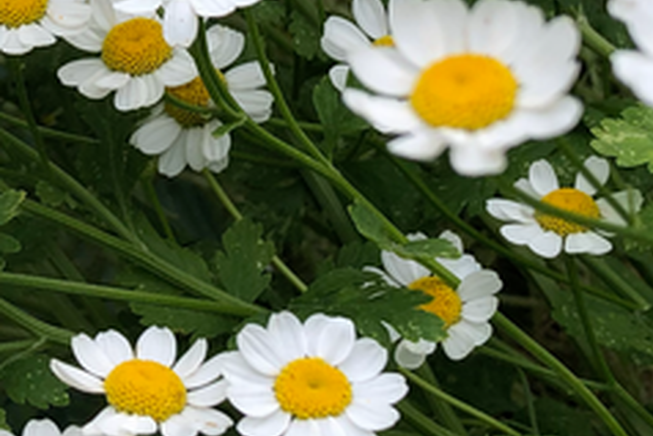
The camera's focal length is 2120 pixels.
Seen from the camera, the yellow disc floret seen at (465, 91) lies at a depth of 17.6cm.
